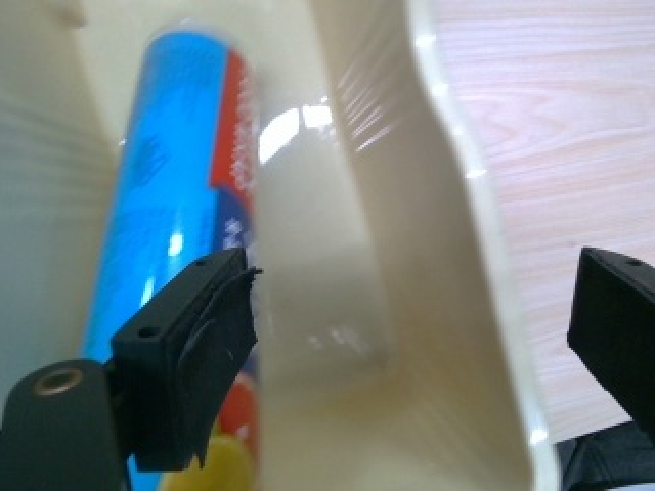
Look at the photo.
(1) Find out if the blue box at 166,174 is farther than 0.3 m from the camera
Solution: nope
(2) If you measured straight from the blue box at 166,174 to the spot at 316,144 with a ruler, what would you get?
Solution: 0.139 m
(3) I want to know how far the spot at 555,60 is from the camera.
Solution: 0.304 m
(4) Depth reading at the spot at 320,129?
Solution: 0.286 m
(5) Hey, which is nearer the camera, the spot at 93,99 or the spot at 600,91?
Solution: the spot at 93,99
(6) Could you estimate how far the spot at 336,207 is from the camera?
Solution: 0.291 m
